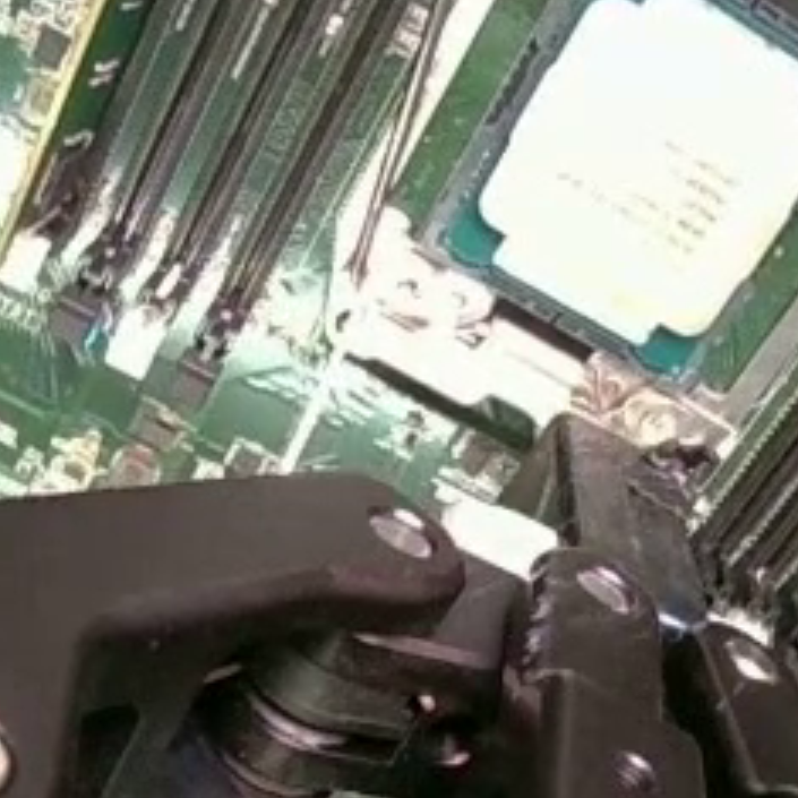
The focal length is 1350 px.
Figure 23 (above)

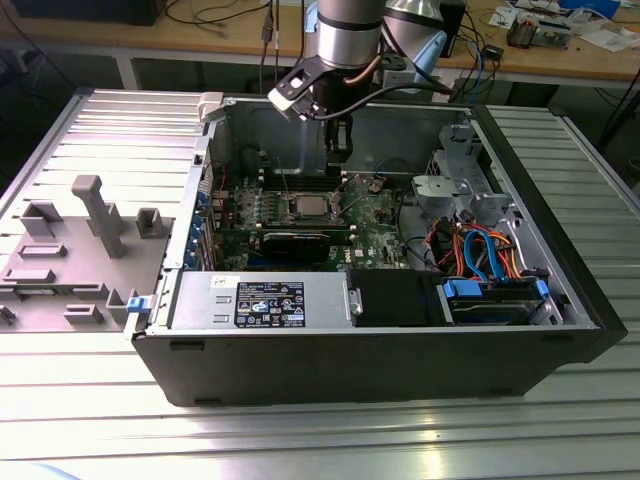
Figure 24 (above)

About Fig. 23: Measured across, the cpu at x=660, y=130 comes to 4 centimetres.
